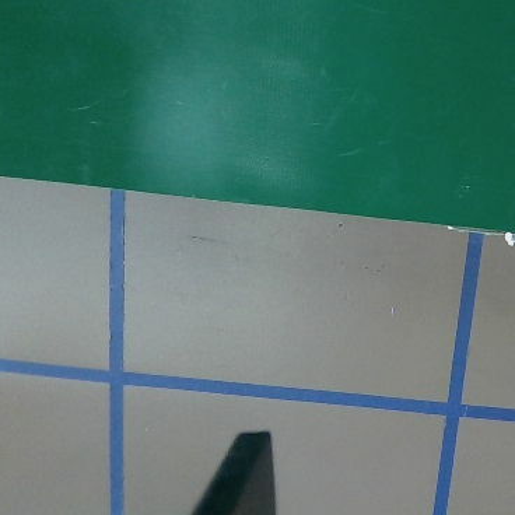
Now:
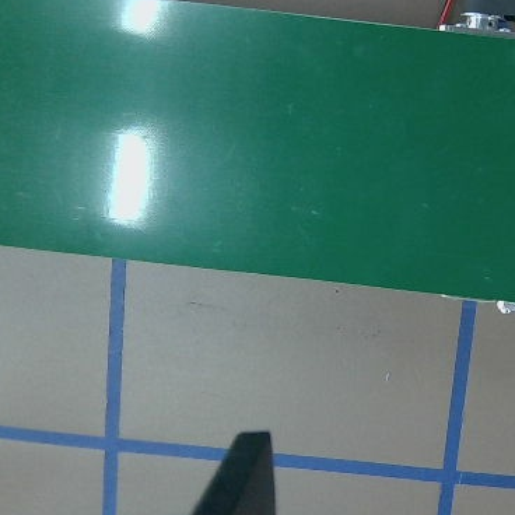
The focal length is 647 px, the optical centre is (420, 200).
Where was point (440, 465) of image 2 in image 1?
[444, 398]
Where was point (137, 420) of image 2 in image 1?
[141, 354]
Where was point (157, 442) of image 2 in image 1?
[162, 375]
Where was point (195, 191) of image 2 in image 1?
[193, 117]
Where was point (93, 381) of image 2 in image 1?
[96, 314]
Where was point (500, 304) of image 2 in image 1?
[508, 236]
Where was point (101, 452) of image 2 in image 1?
[106, 385]
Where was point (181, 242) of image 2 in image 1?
[180, 171]
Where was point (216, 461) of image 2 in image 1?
[221, 393]
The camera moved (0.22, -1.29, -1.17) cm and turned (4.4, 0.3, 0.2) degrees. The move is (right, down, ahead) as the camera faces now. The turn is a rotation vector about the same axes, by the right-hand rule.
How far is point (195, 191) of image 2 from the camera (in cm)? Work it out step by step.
Same point in image 1: (193, 117)
Lens distortion: small
Corrected for the turn = (193, 117) rotated by (-4.4, -0.3, -0.2) degrees = (191, 168)
Parallax in y = 168 − 191 = -23 px
Pixels from centre = 168 − 200 = -32 px
Depth = (focal length × move down − pixels from centre × move ahead) / parallax = (647 × (-1.29) − (-32) × (-1.17)) / (-23) = (-834.63 − 37.44) / (-23) = -872.07 / (-23) = 37.9 cm
